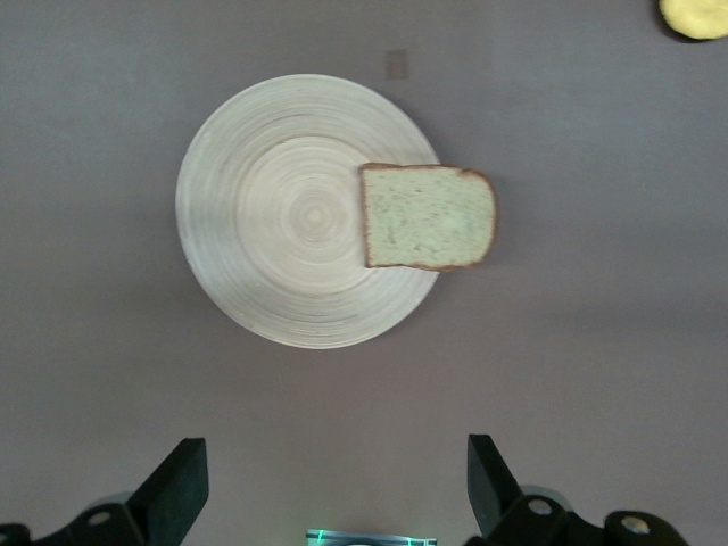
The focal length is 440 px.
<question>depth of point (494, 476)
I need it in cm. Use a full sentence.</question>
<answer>Measured from the camera, point (494, 476) is 12.0 cm away.</answer>
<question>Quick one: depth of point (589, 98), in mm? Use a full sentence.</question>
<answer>The range from the camera to point (589, 98) is 471 mm.</answer>
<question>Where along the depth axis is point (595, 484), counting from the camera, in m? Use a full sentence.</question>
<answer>The range from the camera to point (595, 484) is 0.609 m.</answer>
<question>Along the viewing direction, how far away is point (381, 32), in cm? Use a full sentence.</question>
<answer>Looking through the camera, point (381, 32) is about 46.5 cm away.</answer>
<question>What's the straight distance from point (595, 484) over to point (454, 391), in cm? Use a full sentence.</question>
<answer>The distance from point (595, 484) to point (454, 391) is 24.7 cm.</answer>
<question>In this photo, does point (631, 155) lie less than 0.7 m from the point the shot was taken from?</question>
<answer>Yes</answer>
